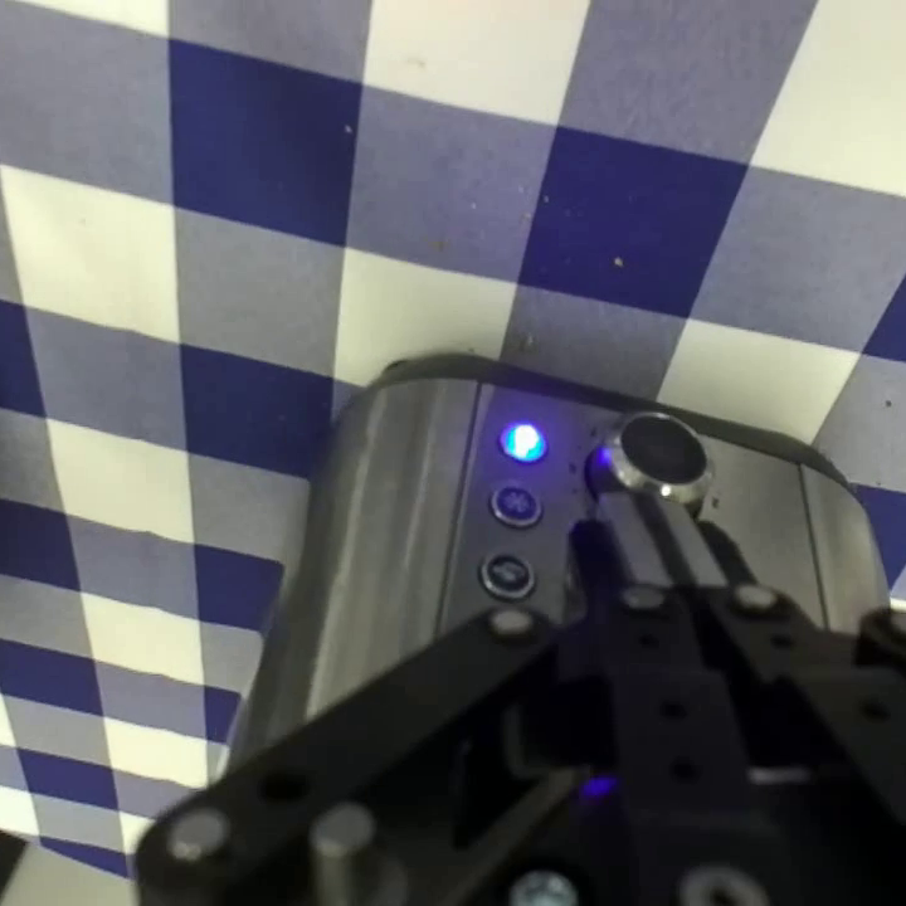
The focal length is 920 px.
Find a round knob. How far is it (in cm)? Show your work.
Pixel: (649, 454)
Edge pixels: (603, 441), (710, 468)
Apparent span = sqrt((710 - 603)^2 + (468 - 441)^2) = 110 px
Real span: about 2.4 cm
Distance = focal length * real span / apparent span = 920 * 2.4 / 110 = 20.1 cm
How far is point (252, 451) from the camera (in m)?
0.28
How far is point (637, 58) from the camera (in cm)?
19.5
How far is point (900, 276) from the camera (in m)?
0.22
